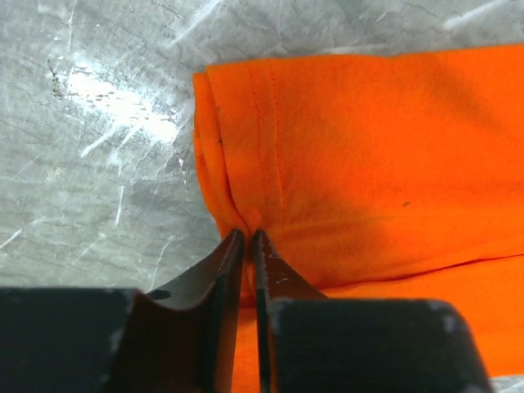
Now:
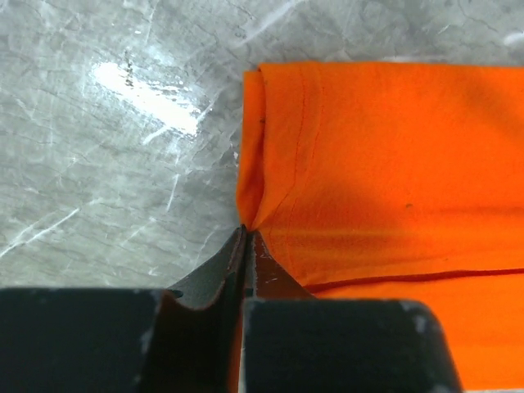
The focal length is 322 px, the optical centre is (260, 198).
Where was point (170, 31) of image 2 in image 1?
[93, 35]
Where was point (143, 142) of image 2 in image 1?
[81, 155]
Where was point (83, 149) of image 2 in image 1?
[17, 166]
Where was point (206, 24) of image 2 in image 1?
[131, 25]
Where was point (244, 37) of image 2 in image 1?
[173, 37]
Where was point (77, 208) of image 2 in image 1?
[19, 229]
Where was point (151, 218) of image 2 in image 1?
[100, 233]
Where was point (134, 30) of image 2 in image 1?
[54, 37]
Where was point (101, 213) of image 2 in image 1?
[47, 232]
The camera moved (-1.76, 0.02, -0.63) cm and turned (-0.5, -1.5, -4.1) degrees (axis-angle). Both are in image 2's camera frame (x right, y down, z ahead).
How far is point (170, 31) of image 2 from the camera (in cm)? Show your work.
Same point in image 1: (93, 35)
Lens distortion: small
With the camera's turn undone = (93, 35) rotated by (0.5, 1.5, 4.1) degrees = (115, 22)
Shift in x = 115 − 170 = -55 px
Pixels from centre = 115 − 260 = -145 px
Depth = (focal length × move right − pixels from centre × move ahead) ÷ shift = (322 × (-1.76) − (-145) × (-0.63)) ÷ (-55) = (-566.72 − 91.35) ÷ (-55) = -658.07 ÷ (-55) = 12.0 cm
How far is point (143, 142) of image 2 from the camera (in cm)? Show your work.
Same point in image 1: (81, 155)
Lens distortion: small
With the camera's turn undone = (81, 155) rotated by (0.5, 1.5, 4.1) degrees = (95, 141)
Shift in x = 95 − 143 = -48 px
Pixels from centre = 95 − 260 = -165 px
Depth = (focal length × move right − pixels from centre × move ahead) ÷ shift = (322 × (-1.76) − (-165) × (-0.63)) ÷ (-48) = (-566.72 − 103.95) ÷ (-48) = -670.67 ÷ (-48) = 14.0 cm
